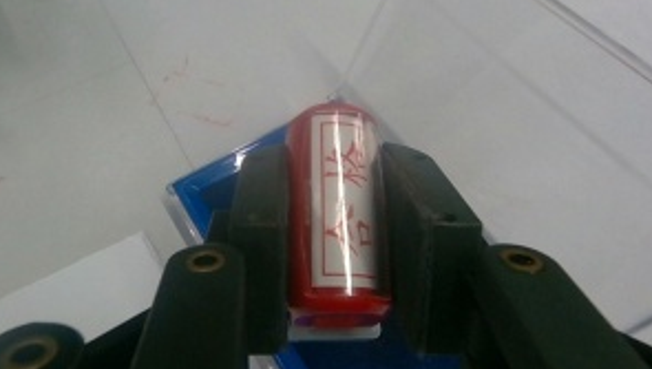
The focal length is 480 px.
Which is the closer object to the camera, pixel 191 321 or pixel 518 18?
pixel 191 321

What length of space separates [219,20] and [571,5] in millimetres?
203

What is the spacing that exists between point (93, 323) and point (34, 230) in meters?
0.05

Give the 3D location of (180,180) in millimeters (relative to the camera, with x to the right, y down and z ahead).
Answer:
(-59, -2, 192)

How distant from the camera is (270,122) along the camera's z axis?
22.9cm

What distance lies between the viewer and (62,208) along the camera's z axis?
20.0cm

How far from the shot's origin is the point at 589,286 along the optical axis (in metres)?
0.20

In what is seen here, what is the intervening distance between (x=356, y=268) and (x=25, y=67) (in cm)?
23.8

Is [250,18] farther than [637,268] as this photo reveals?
Yes

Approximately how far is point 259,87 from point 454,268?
186mm

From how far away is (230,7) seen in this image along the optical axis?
10.49 inches

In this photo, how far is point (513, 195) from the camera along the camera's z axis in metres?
0.21

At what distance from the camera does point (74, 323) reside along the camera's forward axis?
177mm

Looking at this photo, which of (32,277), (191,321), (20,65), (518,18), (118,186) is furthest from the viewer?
(20,65)

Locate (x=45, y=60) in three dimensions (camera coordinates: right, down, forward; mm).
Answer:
(-149, -66, 240)

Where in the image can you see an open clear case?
(531,102)

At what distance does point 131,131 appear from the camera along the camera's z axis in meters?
0.22

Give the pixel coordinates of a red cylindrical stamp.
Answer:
[332,211]

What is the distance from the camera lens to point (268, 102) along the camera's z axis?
234 mm
